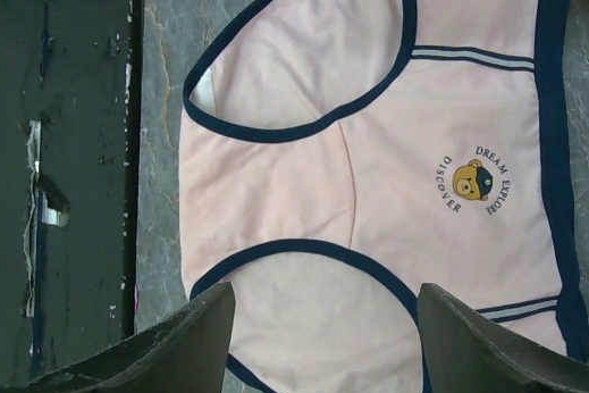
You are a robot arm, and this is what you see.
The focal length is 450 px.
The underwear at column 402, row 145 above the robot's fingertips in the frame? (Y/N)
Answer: Y
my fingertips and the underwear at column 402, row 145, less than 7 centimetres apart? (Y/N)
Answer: N
